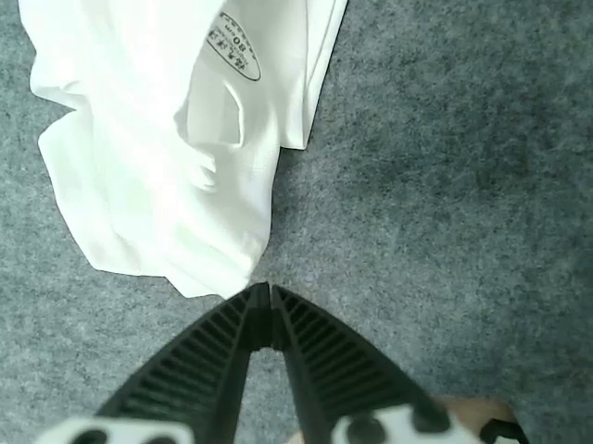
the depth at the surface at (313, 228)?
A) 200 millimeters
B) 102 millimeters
A
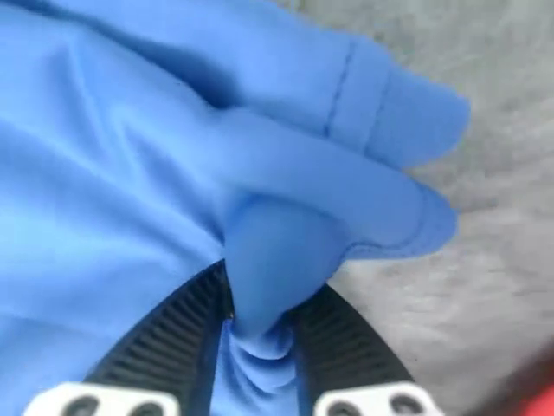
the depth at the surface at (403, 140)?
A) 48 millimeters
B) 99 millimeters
B
